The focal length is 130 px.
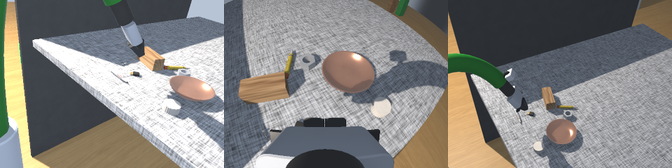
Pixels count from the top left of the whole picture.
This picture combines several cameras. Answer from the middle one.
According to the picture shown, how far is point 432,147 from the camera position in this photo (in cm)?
97.8

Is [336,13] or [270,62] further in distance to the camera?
[336,13]

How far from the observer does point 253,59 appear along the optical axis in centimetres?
32.6

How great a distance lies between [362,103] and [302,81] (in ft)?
0.500

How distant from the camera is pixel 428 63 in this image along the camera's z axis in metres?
0.416

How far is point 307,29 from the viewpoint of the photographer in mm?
427

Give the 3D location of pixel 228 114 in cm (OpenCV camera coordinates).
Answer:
(-25.6, 7.6, 22.6)

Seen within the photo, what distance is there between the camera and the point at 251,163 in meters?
0.183

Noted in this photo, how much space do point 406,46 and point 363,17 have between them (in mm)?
236

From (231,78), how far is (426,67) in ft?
2.131

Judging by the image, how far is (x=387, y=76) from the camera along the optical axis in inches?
13.68

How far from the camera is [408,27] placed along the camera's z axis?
0.559 metres

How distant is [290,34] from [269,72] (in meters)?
0.170

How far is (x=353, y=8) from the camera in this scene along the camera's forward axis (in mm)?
580

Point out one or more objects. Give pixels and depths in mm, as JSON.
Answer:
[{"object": "marker", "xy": [289, 64], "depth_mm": 313}, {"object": "nut", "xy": [305, 59], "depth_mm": 334}, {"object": "bowl", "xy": [348, 71], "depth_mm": 334}, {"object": "block", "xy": [264, 88], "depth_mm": 232}, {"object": "cap", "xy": [381, 107], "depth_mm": 271}, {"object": "bolt", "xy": [265, 134], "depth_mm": 217}]

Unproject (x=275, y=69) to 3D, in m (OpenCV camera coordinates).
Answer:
(-0.162, -0.039, 0.315)
